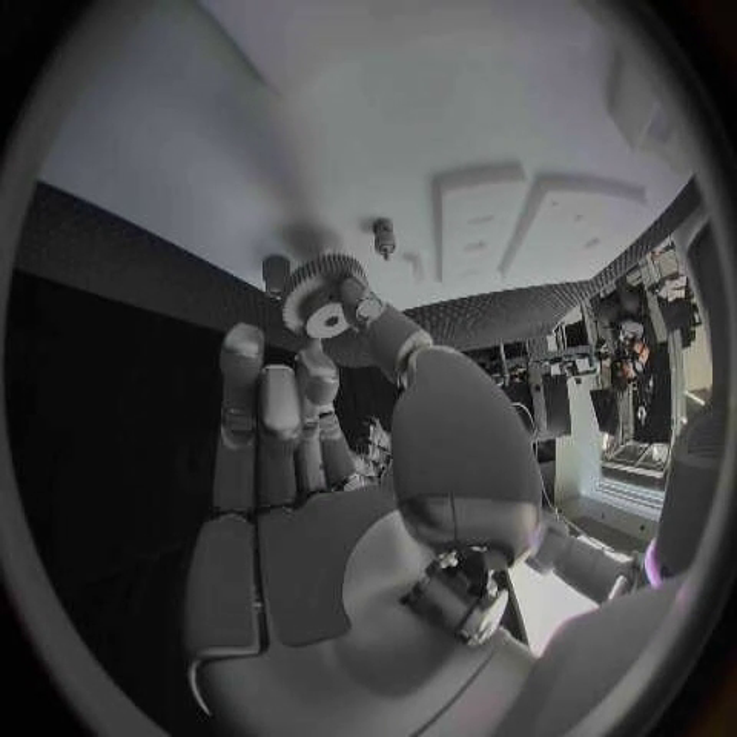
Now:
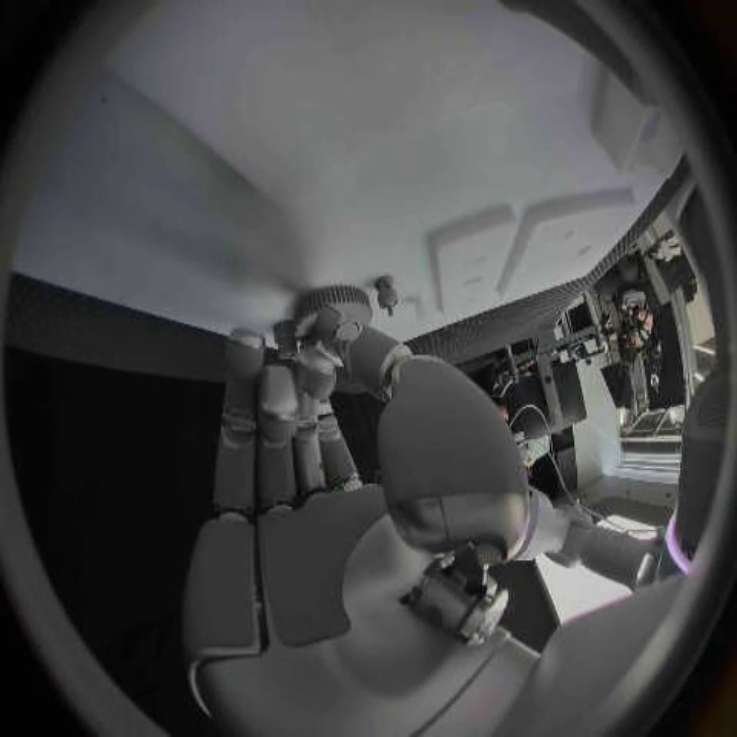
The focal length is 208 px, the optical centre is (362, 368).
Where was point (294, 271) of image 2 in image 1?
[290, 193]
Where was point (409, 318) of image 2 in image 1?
[406, 280]
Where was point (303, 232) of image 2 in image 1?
[304, 147]
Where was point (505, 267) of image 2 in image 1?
[510, 240]
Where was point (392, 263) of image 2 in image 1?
[392, 205]
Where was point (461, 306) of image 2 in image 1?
[461, 277]
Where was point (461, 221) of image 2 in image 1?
[468, 170]
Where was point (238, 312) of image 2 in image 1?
[233, 240]
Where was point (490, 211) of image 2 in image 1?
[499, 165]
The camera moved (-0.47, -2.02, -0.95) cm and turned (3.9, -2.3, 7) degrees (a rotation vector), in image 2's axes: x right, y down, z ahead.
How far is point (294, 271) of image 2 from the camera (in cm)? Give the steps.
Same point in image 1: (290, 193)
Lens distortion: too large to triangulate
Depth by eye ≈ 11.1 cm
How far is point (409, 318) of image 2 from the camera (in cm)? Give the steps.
Same point in image 1: (406, 280)
Lens distortion: too large to triangulate
Depth by eye ≈ 21.3 cm
